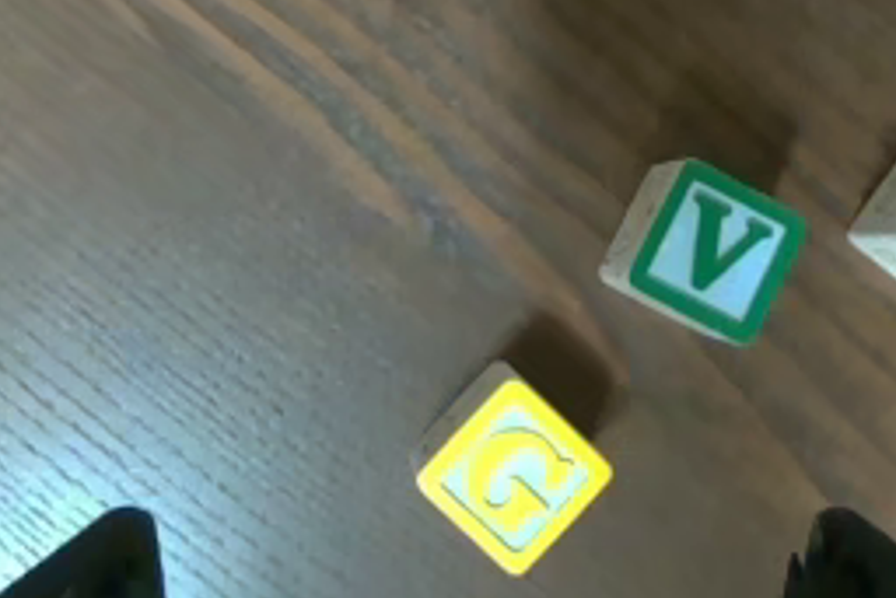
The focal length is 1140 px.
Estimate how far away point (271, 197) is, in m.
0.26
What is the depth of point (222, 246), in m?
0.26
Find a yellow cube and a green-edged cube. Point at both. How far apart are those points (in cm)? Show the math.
Yellow cube: pixel (512, 473), depth: about 23.2 cm
Green-edged cube: pixel (698, 260), depth: about 23.7 cm
Offset in the image plane: about 5.8 cm
Depth offset = 23.7 - 23.2 = 0.5 cm
Total distance = sqrt(offset in the image plane^2 + depth offset^2) = sqrt(5.8^2 + 0.5^2) = 5.8 cm
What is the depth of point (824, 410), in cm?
26.8
